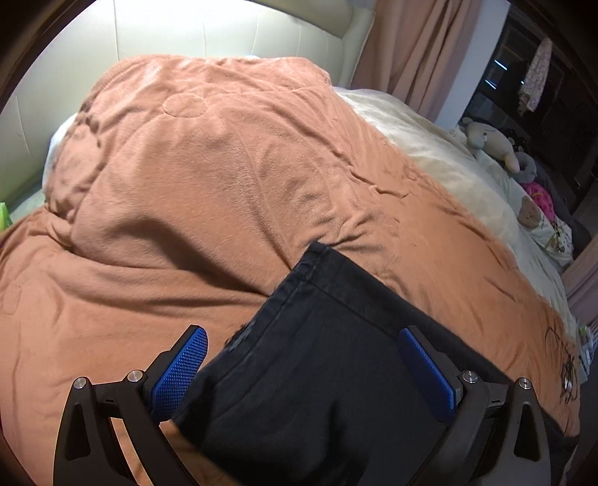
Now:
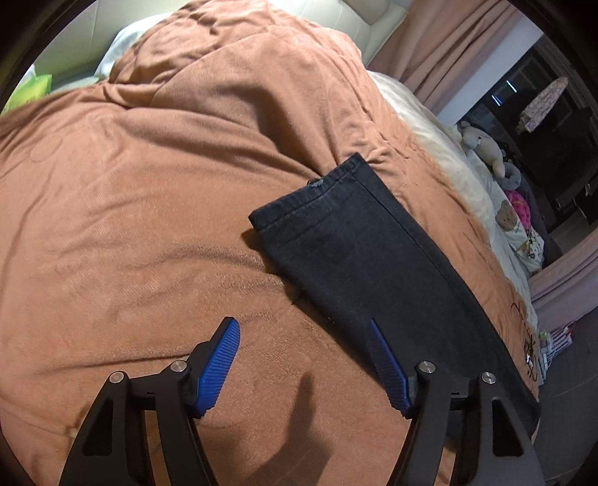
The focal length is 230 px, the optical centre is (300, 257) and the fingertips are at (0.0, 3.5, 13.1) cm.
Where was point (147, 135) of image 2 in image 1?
[74, 292]
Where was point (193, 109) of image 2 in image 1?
[99, 259]
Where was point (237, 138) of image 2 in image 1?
[148, 288]
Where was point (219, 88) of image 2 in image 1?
[109, 231]
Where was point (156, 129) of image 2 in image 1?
[77, 286]
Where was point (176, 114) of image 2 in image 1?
[88, 267]
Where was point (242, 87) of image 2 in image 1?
[128, 224]
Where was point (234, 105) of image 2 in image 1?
[131, 247]
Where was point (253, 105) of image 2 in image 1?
[151, 240]
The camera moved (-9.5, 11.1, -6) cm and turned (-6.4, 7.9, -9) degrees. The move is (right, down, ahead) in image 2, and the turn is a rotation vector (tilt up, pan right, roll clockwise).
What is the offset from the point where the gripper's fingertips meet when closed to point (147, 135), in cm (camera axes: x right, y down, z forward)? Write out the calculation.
Match in image 1: (74, 292)
Lens distortion: too large to triangulate
Depth ≈ 17.6 cm
Right of the camera ≈ -16.0 cm
Down from the camera ≈ -12.8 cm
From the fingertips = (right, down, depth) − fingertips = (-16.0, -12.8, 17.6) − (0.0, 3.5, 13.1) = (-16.0, -16.3, 4.5) cm
Between the fingers? no
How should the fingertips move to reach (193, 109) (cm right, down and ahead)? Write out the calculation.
Match in image 1: (99, 259)
Lens distortion: too large to triangulate
Depth ≈ 18.5 cm
Right of the camera ≈ -11.2 cm
Down from the camera ≈ -15.6 cm
From the fingertips = (right, down, depth) − fingertips = (-11.2, -15.6, 18.5) − (0.0, 3.5, 13.1) = (-11.2, -19.1, 5.4) cm
Between the fingers? no
